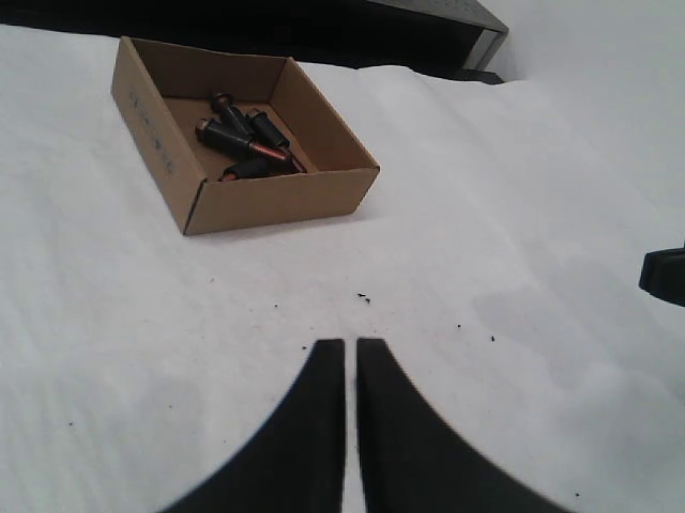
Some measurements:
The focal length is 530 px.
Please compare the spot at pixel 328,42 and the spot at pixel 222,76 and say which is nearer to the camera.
The spot at pixel 222,76
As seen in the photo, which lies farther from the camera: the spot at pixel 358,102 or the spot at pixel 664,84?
The spot at pixel 664,84
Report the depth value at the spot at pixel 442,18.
30in
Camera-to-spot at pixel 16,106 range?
14in
